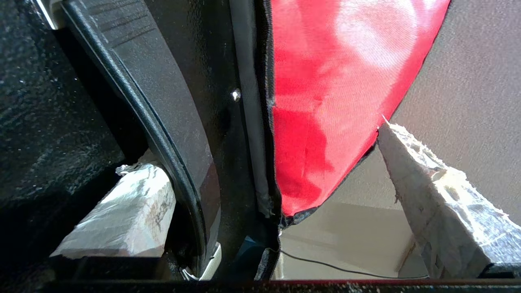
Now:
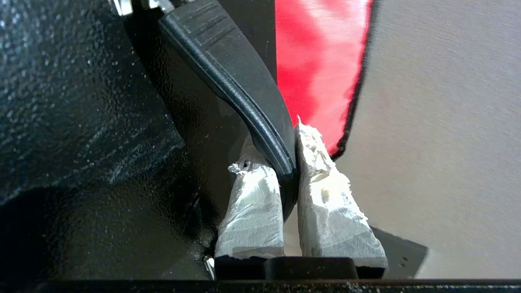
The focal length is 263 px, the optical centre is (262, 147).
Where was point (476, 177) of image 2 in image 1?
out of view
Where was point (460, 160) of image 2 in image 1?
out of view
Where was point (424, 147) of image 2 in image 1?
out of view
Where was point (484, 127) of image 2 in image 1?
out of view
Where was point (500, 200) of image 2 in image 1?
out of view
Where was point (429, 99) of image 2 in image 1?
out of view
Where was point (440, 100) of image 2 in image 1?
out of view
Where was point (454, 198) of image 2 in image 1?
out of view
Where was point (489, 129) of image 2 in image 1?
out of view
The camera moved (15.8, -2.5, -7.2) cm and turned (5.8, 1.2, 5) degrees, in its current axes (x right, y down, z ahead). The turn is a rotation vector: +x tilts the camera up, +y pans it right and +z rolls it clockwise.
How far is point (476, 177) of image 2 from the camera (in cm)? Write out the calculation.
Match in image 1: out of view, so can't triangulate
Depth by eye ≈ 27.8 cm
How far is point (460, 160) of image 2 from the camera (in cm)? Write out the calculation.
Match in image 1: out of view, so can't triangulate
Depth by eye ≈ 27.6 cm
